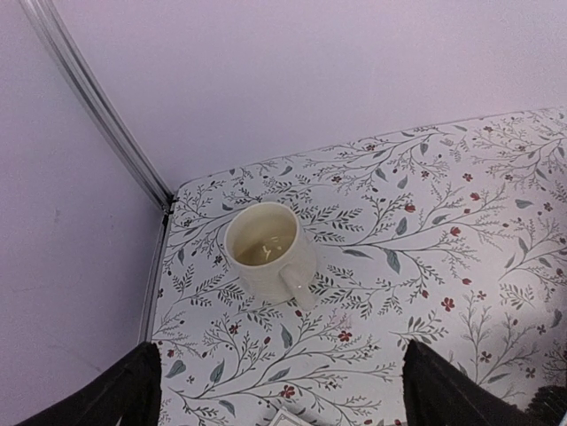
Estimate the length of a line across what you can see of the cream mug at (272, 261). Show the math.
Real size ≈ 8.6 cm
Edges: (241, 278), (309, 242)
Size in the image = sqrt((309 - 241)^2 + (278 - 242)^2) = 77 px
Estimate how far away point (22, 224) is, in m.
0.267
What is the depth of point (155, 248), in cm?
53.4
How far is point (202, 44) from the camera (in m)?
0.382
